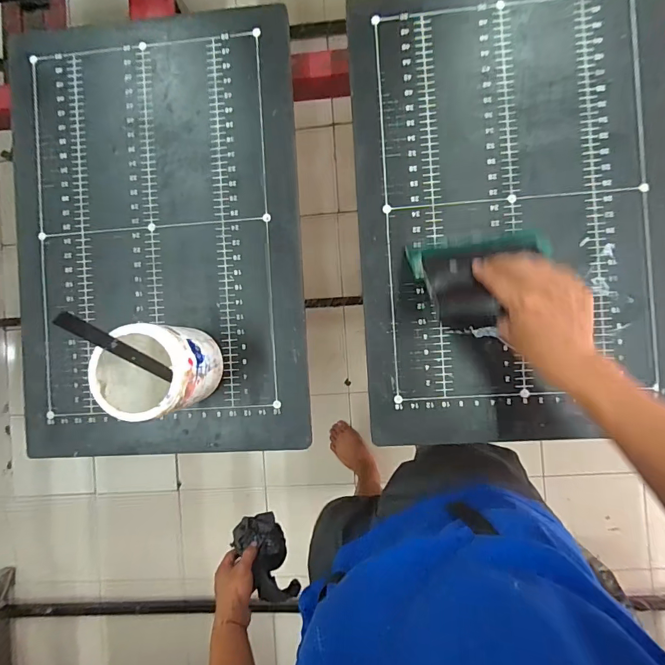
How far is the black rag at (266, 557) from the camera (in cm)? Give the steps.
Edges: (249, 516), (278, 603)
Real size ≈ 16.1 cm
Apparent size = sqrt((278 - 249)^2 + (603 - 516)^2) = 92 px
Focal length ≈ 410 px
Distance = focal length * real size / apparent size = 410 * 16.1 / 92 = 71.8 cm
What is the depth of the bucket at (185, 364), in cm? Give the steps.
Edges: (88, 371), (223, 371)
Real size ≈ 15.9 cm
Apparent size = 223 - 88 = 135 px
Distance = focal length * real size / apparent size = 410 * 15.9 / 135 = 48.3 cm
